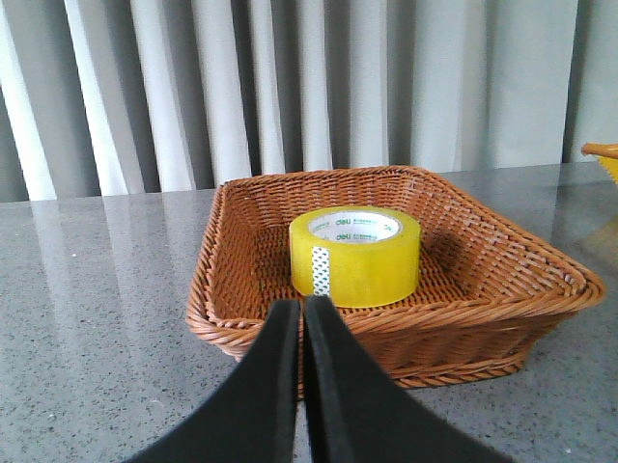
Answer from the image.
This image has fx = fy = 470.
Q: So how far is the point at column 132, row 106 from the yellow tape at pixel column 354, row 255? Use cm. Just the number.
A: 52.4
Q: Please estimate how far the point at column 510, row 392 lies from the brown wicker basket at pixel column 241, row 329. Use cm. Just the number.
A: 16.6
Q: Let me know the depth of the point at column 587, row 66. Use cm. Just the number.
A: 71.6
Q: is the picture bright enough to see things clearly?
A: yes, it's evenly lit and the main objects are easy to make out.
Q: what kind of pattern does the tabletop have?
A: it has a fine speckled pattern in grey tones.
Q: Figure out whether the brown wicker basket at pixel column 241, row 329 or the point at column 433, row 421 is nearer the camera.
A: point at column 433, row 421
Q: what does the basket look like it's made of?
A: it looks like woven wicker or a similar woven material.
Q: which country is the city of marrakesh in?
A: marrakesh is in morocco.
